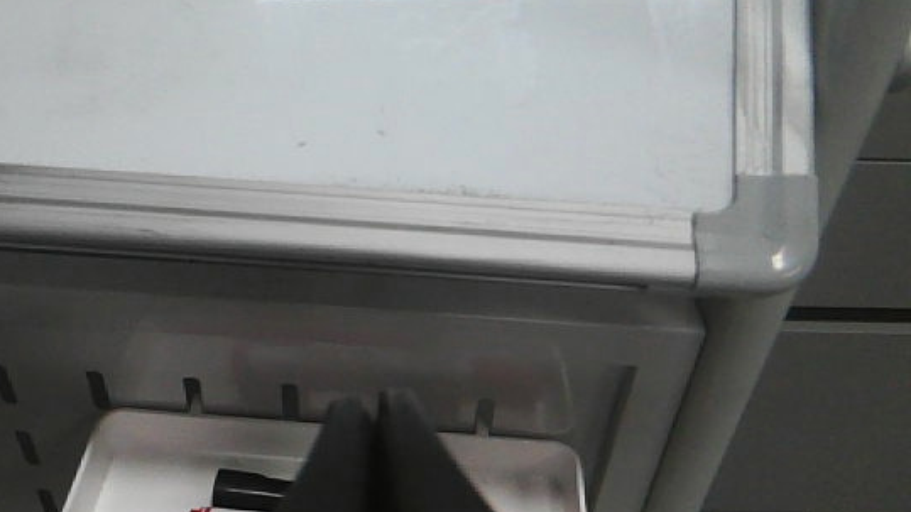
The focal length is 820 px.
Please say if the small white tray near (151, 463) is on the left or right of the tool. Left
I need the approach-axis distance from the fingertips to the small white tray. Approx. 194 millimeters
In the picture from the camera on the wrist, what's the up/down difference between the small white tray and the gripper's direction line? Down 141 millimeters
